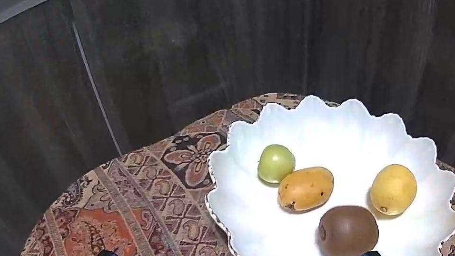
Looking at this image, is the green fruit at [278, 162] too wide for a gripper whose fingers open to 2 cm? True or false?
true
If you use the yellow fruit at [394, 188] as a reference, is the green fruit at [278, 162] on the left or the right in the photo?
left
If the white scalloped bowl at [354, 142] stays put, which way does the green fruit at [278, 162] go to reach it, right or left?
right
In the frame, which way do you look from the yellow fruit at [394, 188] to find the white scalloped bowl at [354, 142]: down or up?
up
